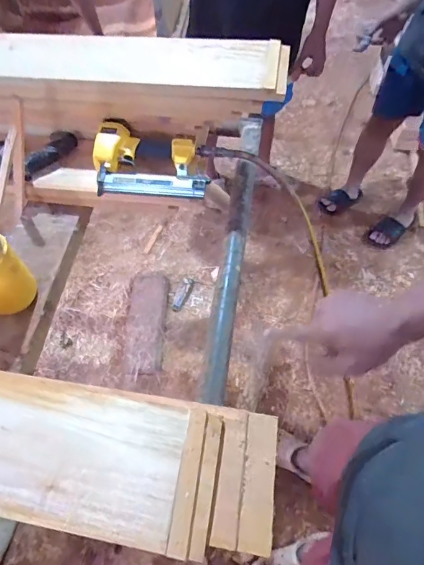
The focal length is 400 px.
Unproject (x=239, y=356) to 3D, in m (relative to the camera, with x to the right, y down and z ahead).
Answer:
(0.099, 0.282, 1.498)

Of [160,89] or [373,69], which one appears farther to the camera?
[373,69]

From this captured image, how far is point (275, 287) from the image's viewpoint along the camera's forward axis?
1.694m

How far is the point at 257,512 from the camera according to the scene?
17.39 inches

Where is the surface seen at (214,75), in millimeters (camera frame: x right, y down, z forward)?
(1, -416, 820)

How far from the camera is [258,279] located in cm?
164.2

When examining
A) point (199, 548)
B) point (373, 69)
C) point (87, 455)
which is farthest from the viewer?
point (373, 69)

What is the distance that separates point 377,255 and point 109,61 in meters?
1.327

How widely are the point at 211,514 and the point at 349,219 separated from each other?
64.88 inches

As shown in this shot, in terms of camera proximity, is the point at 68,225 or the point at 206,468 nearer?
the point at 206,468

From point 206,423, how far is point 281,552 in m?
0.967

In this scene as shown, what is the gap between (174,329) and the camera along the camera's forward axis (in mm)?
1505

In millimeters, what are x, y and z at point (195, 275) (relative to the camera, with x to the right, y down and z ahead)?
(-74, -28, 1640)

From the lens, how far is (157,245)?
1.753m

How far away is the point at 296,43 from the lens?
55.89 inches

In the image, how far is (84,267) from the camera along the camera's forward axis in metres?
1.673

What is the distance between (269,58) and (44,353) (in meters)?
1.264

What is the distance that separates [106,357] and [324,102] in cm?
189.5

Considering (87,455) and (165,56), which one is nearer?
(87,455)

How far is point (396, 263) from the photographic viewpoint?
171.0 centimetres

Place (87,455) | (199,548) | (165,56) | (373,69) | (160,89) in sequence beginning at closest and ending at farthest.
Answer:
(199,548) → (87,455) → (160,89) → (165,56) → (373,69)

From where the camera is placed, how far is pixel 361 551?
38.1 cm

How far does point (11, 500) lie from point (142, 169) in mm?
613
